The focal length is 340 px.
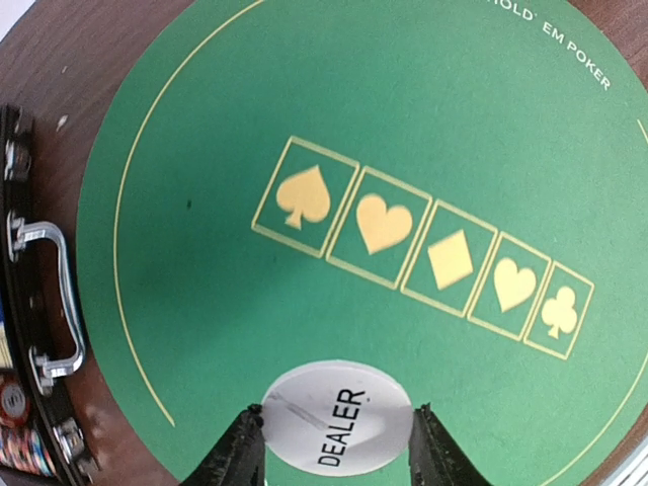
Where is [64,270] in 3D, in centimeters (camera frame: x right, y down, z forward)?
(-18.2, 1.2, 18.1)

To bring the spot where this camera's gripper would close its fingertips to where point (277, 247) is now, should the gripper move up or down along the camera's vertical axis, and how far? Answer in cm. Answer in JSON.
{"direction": "up", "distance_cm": 5.5}

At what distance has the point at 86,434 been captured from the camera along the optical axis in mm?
192

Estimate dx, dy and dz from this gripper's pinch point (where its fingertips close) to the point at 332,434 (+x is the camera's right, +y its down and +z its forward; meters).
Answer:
(-0.001, 0.002, -0.001)

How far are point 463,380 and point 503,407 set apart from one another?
4.1 cm

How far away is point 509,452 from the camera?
193mm

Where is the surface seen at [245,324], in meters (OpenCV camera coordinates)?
(-0.050, 0.041, 0.188)

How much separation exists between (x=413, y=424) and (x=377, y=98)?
0.556 feet

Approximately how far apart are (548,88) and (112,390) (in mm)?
367

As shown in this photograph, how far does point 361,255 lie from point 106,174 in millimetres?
172

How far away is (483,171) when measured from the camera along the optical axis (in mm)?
186

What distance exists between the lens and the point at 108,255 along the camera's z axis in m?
0.187

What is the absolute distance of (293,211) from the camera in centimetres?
18.6

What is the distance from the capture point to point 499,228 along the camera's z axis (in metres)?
0.188

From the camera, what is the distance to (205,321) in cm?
18.8

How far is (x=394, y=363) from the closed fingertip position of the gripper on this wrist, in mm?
103

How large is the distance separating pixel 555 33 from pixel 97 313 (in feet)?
1.260

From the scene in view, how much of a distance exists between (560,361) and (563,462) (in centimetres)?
9.6

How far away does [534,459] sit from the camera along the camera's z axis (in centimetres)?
19.3

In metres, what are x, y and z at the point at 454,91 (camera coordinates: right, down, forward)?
(0.074, -0.099, 0.185)

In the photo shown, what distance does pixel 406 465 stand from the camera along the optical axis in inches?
7.57

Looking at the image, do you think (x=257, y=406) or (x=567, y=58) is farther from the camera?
(x=567, y=58)

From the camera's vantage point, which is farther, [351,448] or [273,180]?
[273,180]

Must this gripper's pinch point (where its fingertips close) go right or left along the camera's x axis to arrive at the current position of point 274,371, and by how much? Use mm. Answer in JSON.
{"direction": "left", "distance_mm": 35}
